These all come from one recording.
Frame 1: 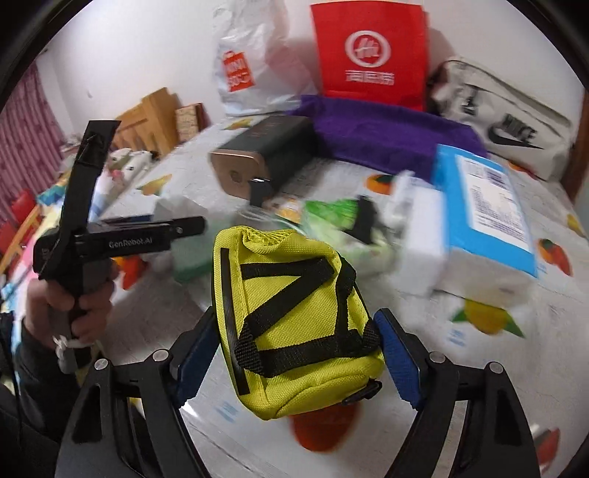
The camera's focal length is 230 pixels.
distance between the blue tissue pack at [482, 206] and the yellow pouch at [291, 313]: 0.166 meters.
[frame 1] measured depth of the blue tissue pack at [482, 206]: 0.134 meters.
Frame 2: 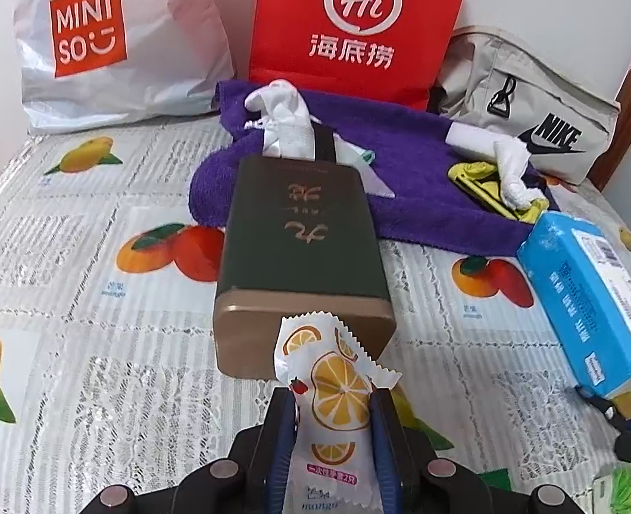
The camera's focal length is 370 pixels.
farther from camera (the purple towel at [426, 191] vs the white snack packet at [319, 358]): The purple towel.
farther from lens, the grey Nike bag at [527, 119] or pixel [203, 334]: The grey Nike bag at [527, 119].
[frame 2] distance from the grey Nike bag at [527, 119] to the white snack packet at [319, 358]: 0.479 meters.
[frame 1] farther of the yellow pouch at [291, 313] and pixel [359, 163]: Pixel [359, 163].
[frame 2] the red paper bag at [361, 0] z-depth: 0.332 meters.
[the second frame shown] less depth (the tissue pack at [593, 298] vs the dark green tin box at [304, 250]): The dark green tin box.
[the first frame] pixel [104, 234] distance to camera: 0.114 meters.
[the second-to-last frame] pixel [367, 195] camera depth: 0.244 meters.
